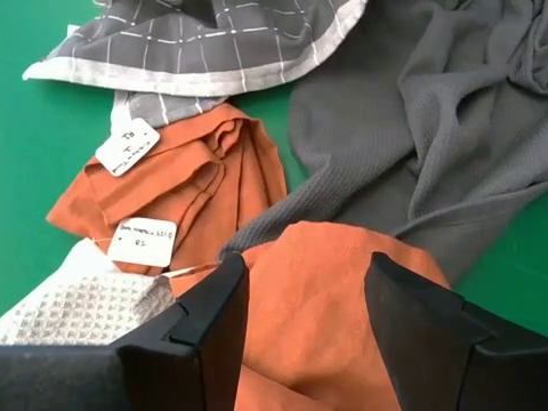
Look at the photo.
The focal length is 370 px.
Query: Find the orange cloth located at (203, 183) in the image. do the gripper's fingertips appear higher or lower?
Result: Lower
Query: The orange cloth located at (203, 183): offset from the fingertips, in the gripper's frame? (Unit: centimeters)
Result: Left 6.5 centimeters, down 2.6 centimeters, forward 18.9 centimeters
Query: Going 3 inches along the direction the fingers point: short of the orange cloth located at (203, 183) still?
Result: Yes
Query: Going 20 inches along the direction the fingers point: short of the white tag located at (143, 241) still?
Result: No
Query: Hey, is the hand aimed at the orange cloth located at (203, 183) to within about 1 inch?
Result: No
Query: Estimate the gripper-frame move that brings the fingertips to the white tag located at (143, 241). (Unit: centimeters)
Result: Left 11.0 centimeters, down 6.5 centimeters, forward 16.2 centimeters
